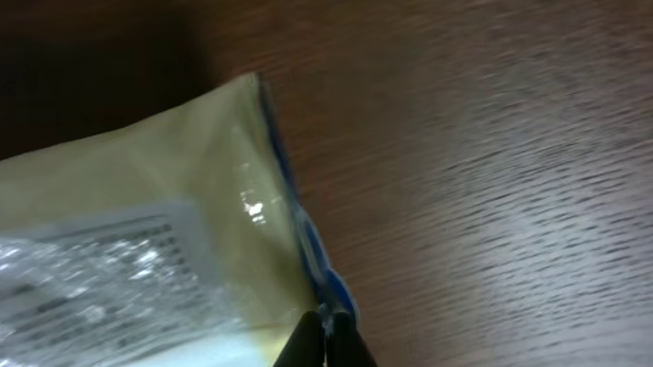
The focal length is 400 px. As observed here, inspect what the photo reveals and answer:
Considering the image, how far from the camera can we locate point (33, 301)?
114 millimetres

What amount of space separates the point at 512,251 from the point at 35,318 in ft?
0.47

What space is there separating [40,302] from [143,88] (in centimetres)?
7.2

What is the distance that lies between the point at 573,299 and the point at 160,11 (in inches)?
5.79

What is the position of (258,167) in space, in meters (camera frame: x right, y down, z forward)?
(-0.017, -0.004, 0.102)

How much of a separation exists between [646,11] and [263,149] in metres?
0.10

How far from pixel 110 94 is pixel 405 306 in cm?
10.6

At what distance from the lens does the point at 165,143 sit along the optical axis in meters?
0.10

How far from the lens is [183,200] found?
10.5cm

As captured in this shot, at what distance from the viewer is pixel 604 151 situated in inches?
4.25

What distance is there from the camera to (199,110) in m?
0.10

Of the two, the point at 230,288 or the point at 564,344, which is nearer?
the point at 230,288

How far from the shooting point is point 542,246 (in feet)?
0.39

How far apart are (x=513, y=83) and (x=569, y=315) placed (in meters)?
0.08

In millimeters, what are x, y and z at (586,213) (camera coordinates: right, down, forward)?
(76, 9, 115)

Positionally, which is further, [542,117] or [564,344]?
[564,344]

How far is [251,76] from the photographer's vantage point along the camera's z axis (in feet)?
0.32

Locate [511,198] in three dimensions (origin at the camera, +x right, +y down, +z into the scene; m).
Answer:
(0.053, 0.004, 0.113)

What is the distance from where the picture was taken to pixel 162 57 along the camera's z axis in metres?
0.10

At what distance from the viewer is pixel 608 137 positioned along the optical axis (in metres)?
0.11
